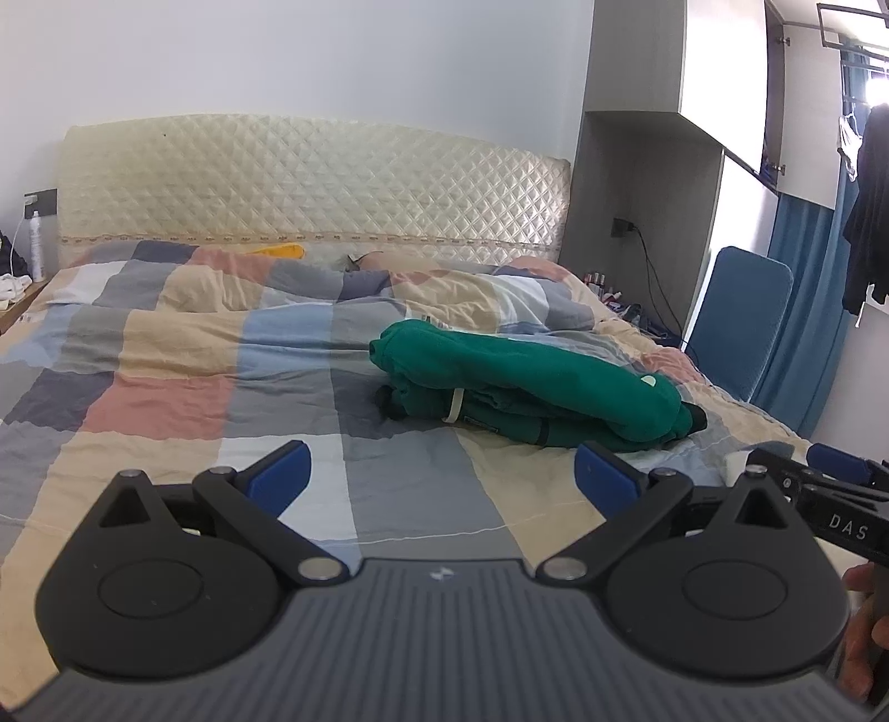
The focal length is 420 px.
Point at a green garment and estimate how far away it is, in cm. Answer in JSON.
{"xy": [542, 394], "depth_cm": 53.5}
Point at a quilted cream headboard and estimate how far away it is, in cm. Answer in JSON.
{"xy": [334, 186], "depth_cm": 117.7}
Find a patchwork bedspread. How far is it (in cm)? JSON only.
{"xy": [165, 359], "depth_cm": 62.1}
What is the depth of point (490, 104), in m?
1.353
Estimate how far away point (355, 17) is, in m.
1.034
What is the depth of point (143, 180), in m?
0.910
